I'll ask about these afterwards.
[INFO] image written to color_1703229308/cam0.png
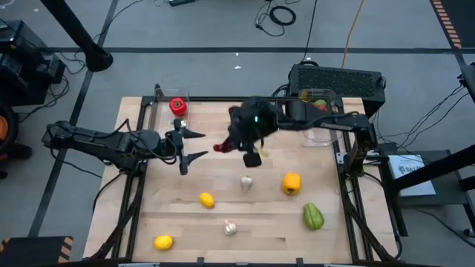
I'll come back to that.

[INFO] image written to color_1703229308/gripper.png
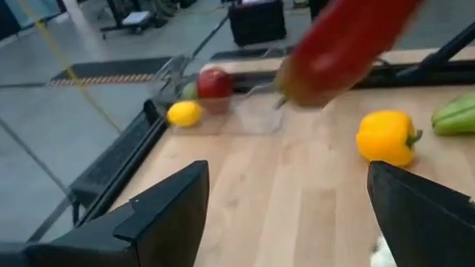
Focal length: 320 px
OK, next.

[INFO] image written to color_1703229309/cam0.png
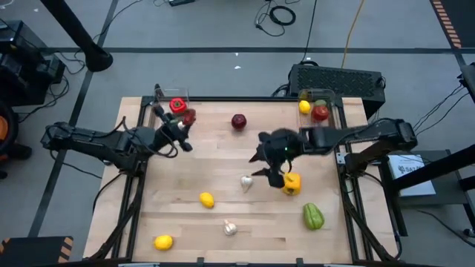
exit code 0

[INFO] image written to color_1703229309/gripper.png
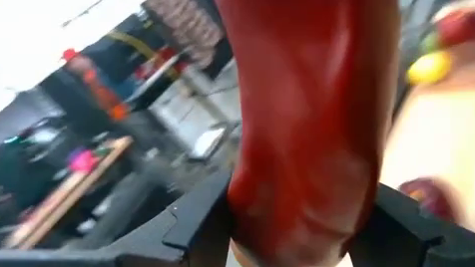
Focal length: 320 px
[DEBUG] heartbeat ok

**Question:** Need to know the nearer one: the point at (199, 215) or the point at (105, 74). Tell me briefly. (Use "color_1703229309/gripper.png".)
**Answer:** The point at (199, 215), it seems.

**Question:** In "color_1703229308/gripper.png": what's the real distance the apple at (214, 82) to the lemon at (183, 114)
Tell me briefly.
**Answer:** 0.09 m

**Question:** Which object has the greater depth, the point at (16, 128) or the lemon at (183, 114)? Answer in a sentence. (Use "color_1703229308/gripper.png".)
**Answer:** The point at (16, 128) is deeper.

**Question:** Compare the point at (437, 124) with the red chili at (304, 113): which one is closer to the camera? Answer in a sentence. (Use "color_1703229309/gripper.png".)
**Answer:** The red chili at (304, 113) is closer.

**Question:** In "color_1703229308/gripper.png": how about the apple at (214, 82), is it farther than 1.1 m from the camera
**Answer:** No

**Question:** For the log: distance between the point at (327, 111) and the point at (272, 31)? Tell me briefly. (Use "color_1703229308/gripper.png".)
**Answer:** Approximately 2.76 m.

